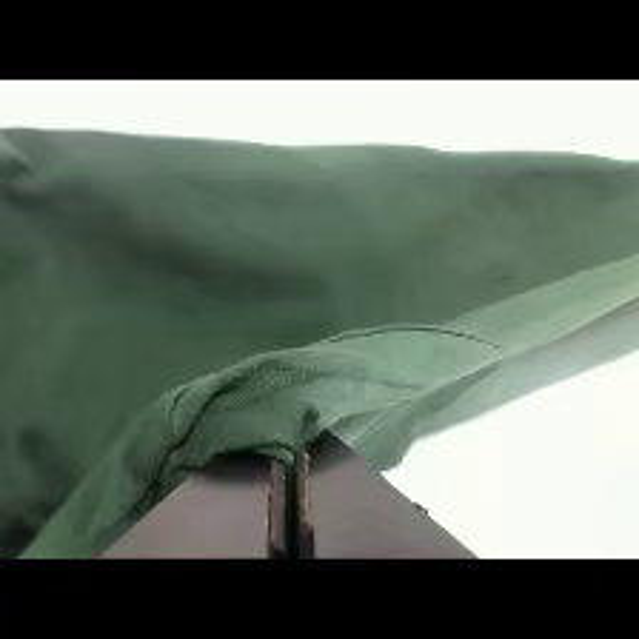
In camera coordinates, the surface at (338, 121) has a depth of 32.3 cm.
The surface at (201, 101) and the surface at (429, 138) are 14.7 cm apart.
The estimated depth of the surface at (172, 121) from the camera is 26.4 cm.
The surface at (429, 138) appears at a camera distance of 36.9 cm.
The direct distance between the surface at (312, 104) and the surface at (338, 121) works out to 1.7 cm.
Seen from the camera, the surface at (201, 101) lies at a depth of 27.2 cm.
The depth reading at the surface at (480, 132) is 40.0 cm.
